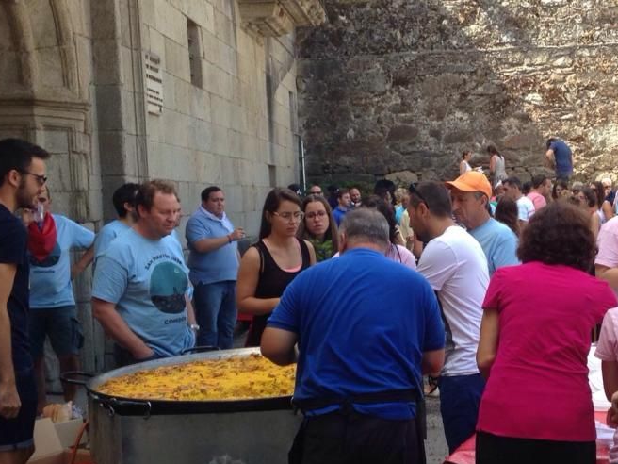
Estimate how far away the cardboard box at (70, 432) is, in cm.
470.3
